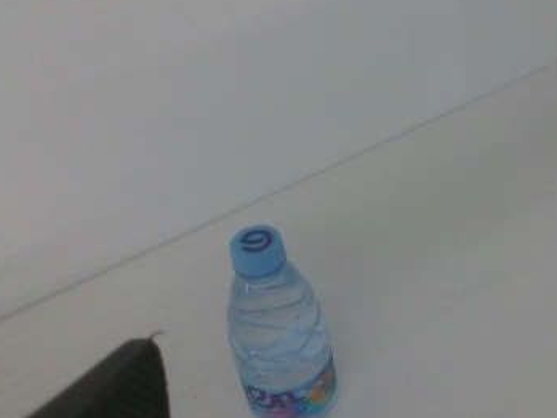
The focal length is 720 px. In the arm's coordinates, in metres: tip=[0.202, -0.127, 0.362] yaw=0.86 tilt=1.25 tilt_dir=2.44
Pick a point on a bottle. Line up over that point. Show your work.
Bottle: at (279, 332)
Where the gripper would land: below the image
Gap right in the image: about -0.067 m
Gap up in the image: about 0.217 m
Image right, in the arm's axes = (cos(yaw), sin(yaw)) = (cos(0.86), sin(0.86)) = (0.652, 0.758)
Image up, in the arm's axes = (-sin(yaw), cos(yaw)) = (-0.758, 0.652)
Move = gap right * image right + gap up * image up = -0.067 * (0.652, 0.758) + 0.217 * (-0.758, 0.652) = (-0.208, 0.091) m
Target = tip + move = (0.202, -0.127) + (-0.208, 0.091) = (-0.006, -0.036) m
Distance to move = sqrt((-0.208)^2 + 0.091^2) = 0.227 m
Lined up before the move (within 0.02 m)? 0.227 >= 0.02, so no
